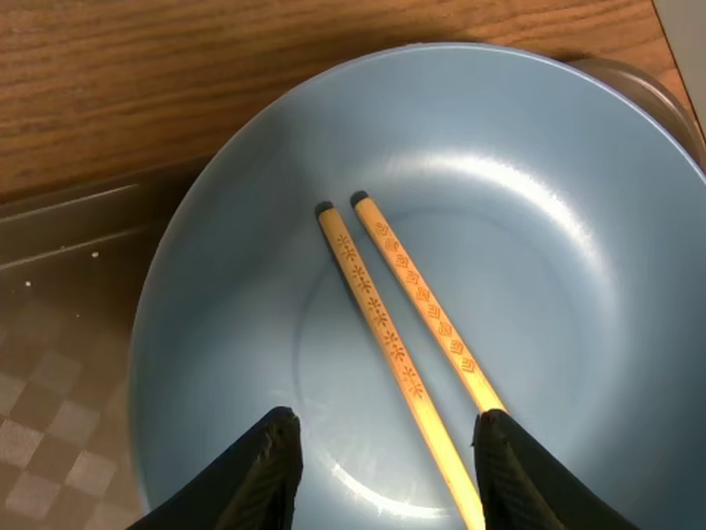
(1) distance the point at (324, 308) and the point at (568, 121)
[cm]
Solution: Approximately 11 centimetres
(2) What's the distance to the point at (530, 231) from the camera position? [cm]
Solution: Approximately 19 centimetres
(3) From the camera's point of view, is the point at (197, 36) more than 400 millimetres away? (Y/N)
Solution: N
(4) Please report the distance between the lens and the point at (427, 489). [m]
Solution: Approximately 0.18 metres
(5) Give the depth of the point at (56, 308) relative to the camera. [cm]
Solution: Approximately 17 centimetres
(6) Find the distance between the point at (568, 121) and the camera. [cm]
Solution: Approximately 16 centimetres
